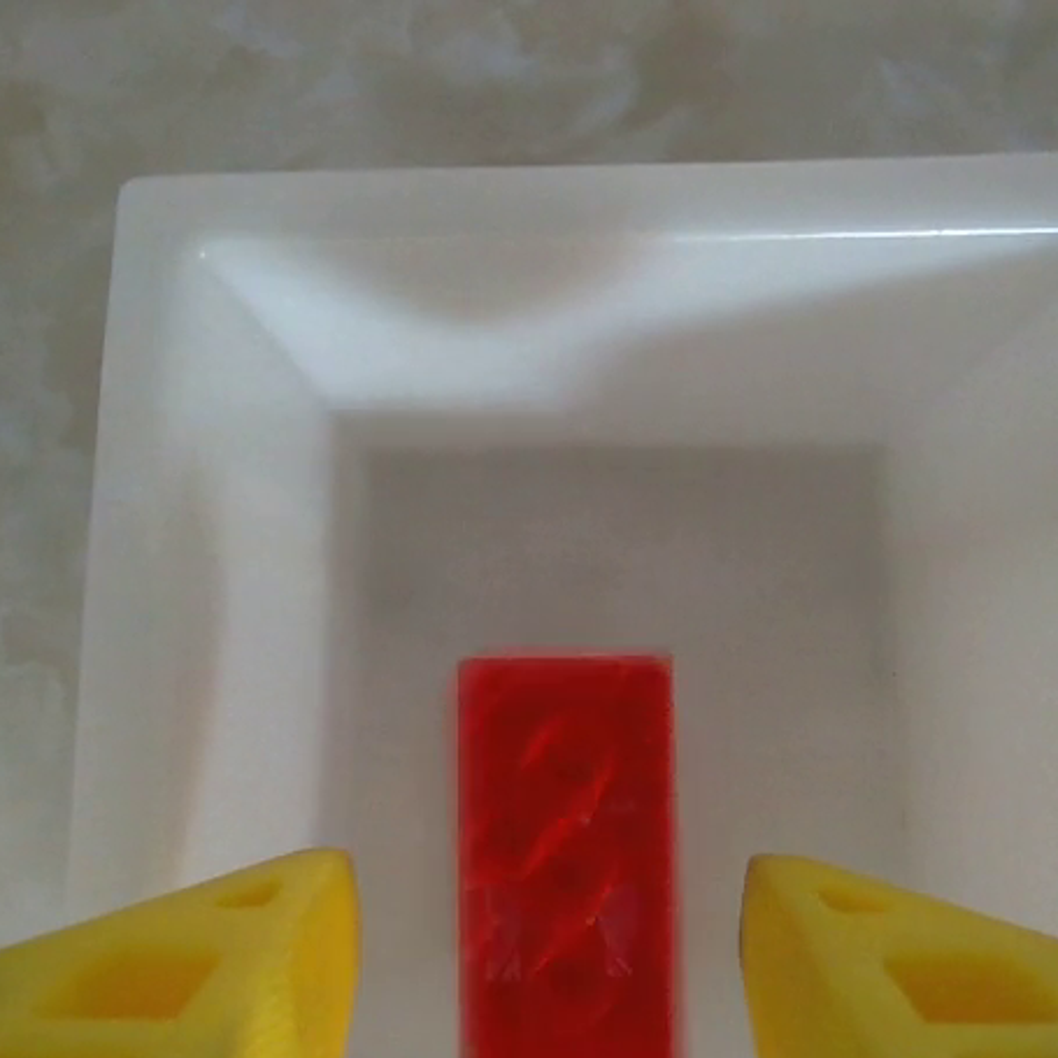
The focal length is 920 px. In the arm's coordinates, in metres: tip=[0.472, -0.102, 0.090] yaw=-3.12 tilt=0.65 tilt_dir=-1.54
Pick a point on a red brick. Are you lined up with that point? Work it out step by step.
Red brick: at (566, 873)
Spot straight below the gripper: (550, 874)
Gap right in the image ~ 0.002 m
Gap up in the image ~ 0.000 m
Image right, in the arm's axes = (cos(yaw), sin(yaw)) = (cos(-3.12), sin(-3.12)) = (-1.000, -0.022)
Image up, in the arm's axes = (-sin(yaw), cos(yaw)) = (0.022, -1.000)
Move = gap right * image right + gap up * image up = 0.002 * (-1.000, -0.022) + 0.000 * (0.022, -1.000) = (-0.002, 0.000) m
Target = tip + move = (0.472, -0.102) + (-0.002, 0.000) = (0.470, -0.102) m
Distance to move = sqrt((-0.002)**2 + 0.000**2) = 0.002 m
Lined up (within 0.02 m)? 0.002 < 0.02, so yes
